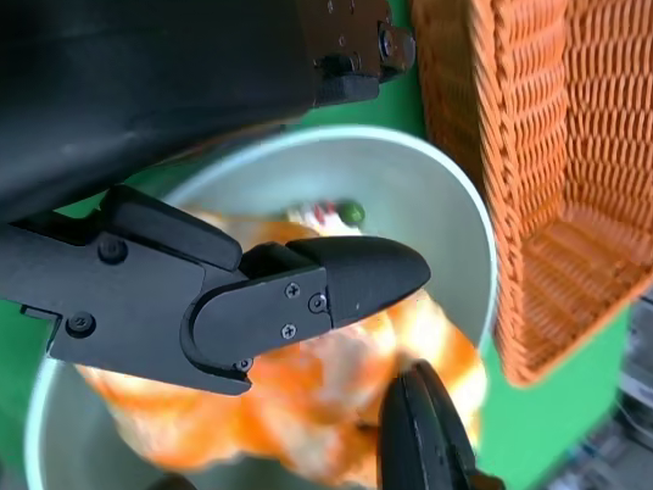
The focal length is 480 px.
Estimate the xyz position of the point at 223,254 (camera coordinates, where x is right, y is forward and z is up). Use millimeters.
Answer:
(-24, 112, -2)

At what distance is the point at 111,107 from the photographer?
0.219ft

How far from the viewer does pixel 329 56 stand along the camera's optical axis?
12.7 cm

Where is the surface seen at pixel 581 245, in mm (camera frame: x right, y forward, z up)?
(201, 374, 0)

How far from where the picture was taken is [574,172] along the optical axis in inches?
14.50

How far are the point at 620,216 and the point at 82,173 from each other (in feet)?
1.303

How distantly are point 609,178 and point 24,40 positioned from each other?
0.392 m

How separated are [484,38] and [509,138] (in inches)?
1.83

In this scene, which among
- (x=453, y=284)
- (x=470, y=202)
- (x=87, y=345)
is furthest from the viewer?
(x=453, y=284)

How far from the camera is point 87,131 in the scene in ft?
0.214

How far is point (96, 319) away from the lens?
9.7cm

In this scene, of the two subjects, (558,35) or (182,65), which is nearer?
(182,65)

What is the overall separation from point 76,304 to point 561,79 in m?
0.341

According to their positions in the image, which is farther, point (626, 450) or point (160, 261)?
point (626, 450)

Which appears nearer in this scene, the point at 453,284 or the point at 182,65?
the point at 182,65

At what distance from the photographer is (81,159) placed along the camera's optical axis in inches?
2.63

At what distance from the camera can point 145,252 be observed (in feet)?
0.328

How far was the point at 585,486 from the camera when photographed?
243.1 cm

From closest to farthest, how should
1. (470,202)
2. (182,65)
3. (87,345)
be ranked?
(182,65), (87,345), (470,202)

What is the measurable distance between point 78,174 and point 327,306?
0.236 feet

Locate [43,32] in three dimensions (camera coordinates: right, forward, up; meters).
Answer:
(-0.037, 0.061, 0.028)

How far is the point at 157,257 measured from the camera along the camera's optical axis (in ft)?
0.333

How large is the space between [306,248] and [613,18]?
0.945ft
